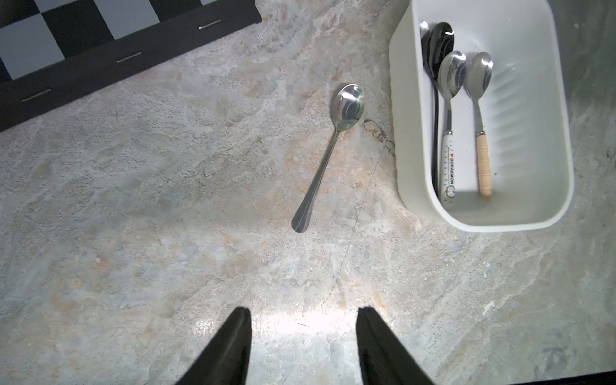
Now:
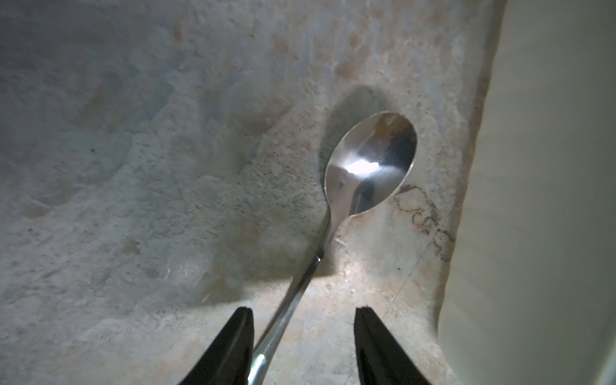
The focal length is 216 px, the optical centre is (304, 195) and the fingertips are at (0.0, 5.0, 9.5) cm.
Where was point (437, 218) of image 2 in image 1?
[384, 134]
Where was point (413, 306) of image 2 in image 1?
[383, 180]
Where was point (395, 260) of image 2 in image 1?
[368, 154]
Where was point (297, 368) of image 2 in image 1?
[328, 211]
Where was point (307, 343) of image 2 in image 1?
[331, 196]
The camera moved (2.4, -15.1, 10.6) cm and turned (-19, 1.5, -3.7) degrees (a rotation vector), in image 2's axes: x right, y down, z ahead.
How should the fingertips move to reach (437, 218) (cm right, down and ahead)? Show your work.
Same point in image 1: (384, 134)
Lens distortion: small
Corrected for the turn = (384, 134) rotated by (19, -1.5, 3.7) degrees = (397, 53)
Parallax in y = 53 - 218 = -165 px
Pixels from centre = 53 - 195 = -142 px
Depth = (focal length × move down - pixels from centre × move ahead) / parallax = (216 × (-15.1) - (-142) × 10.6) / (-165) = (-3261.6 - (-1505.2)) / (-165) = -1756.4 / (-165) = 10.6 cm
Right of the camera = (x - centre x) × depth / focal length = (437 - 304) × 10.6 / 216 = 6.5 cm
Down from the camera = (y - centre y) × depth / focal length = (218 - 195) × 10.6 / 216 = 1.1 cm
From the fingertips = (right, down, depth) - fingertips = (6.5, 1.1, 10.6) - (0.0, 5.0, 9.5) = (6.5, -3.9, 1.1) cm
Between the fingers? no
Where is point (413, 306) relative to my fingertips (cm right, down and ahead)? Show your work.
Same point in image 1: (383, 180)
Lens distortion: small
Corrected for the turn = (383, 180) rotated by (19, -1.5, 3.7) degrees = (386, 110)
Parallax in y = 110 - 306 = -196 px
Pixels from centre = 110 - 195 = -85 px
Depth = (focal length × move down - pixels from centre × move ahead) / parallax = (216 × (-15.1) - (-85) × 10.6) / (-196) = (-3261.6 - (-901)) / (-196) = -2360.6 / (-196) = 12.0 cm
Right of the camera ≈ 6.1 cm
Down from the camera ≈ 5.8 cm
From the fingertips = (right, down, depth) - fingertips = (6.1, 5.8, 12.0) - (0.0, 5.0, 9.5) = (6.1, 0.8, 2.5) cm
Between the fingers? no
